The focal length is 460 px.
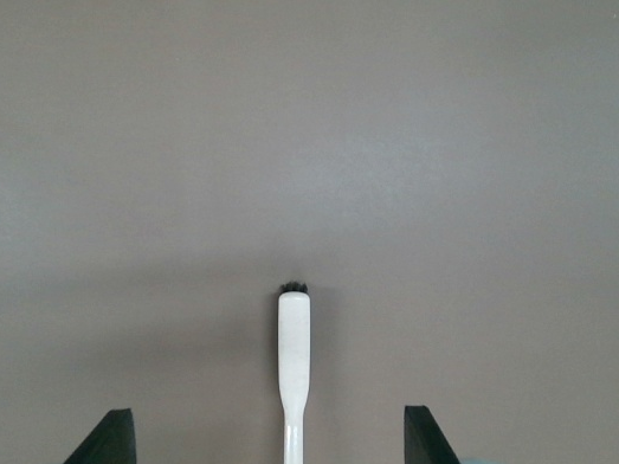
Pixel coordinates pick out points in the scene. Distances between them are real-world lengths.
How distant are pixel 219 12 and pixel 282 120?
0.157 metres

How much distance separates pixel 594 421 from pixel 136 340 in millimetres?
639

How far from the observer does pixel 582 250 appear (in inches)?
24.21

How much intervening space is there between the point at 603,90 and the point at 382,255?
357mm

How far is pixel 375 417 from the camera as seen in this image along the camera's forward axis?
0.618 m

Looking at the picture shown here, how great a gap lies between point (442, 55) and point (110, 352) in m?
0.585

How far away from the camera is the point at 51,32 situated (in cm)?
58.0

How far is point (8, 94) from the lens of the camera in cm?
58.2

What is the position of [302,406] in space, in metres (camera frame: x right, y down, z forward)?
(-0.009, 0.221, 0.571)

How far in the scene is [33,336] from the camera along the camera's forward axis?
599mm

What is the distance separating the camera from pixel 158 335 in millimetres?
606

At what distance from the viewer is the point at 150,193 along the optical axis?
0.594 m

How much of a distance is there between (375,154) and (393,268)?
0.495ft

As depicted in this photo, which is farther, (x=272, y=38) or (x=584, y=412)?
(x=584, y=412)

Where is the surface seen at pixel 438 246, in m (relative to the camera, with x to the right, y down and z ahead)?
(0.170, 0.020, 0.609)

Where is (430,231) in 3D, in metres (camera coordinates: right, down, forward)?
(0.159, 0.000, 0.608)

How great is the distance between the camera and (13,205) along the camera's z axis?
1.932 feet

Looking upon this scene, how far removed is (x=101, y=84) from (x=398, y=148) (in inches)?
15.39

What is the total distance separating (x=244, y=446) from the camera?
24.21 inches

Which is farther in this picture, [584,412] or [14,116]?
[584,412]
